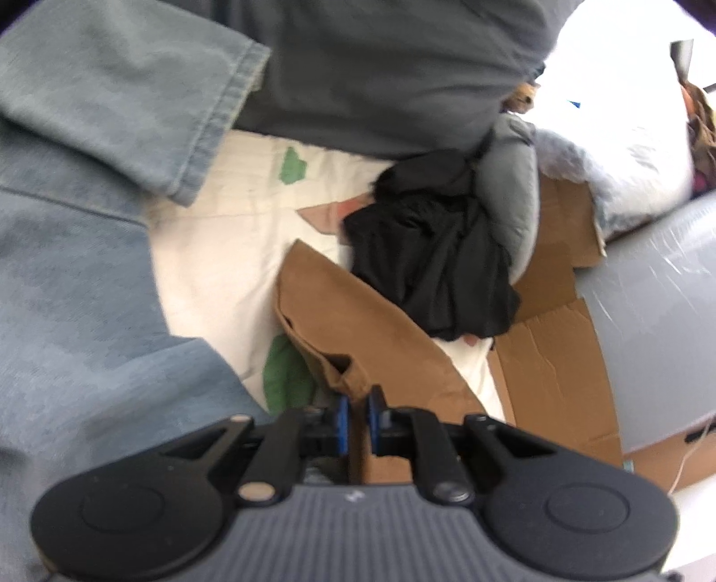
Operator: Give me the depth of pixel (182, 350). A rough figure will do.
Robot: 150 mm
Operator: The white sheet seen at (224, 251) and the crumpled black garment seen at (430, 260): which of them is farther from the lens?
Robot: the crumpled black garment
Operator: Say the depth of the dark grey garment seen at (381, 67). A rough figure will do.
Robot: 262 mm
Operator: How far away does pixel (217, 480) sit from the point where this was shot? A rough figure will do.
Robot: 67 mm
